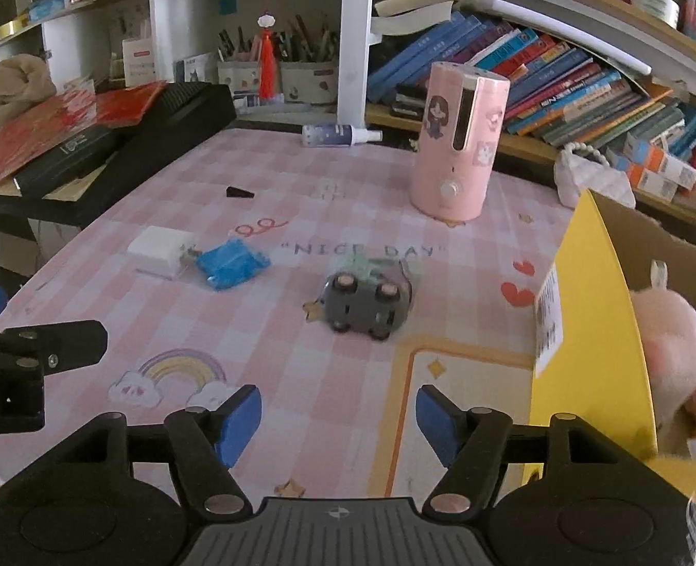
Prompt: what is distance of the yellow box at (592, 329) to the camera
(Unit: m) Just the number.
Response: 0.175

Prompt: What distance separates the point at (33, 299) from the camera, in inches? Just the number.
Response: 10.7

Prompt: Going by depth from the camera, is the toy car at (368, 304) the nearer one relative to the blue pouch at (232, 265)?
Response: Yes

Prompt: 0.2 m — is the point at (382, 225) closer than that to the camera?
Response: No

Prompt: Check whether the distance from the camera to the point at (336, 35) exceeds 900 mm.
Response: No

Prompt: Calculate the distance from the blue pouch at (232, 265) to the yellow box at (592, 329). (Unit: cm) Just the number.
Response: 25.9

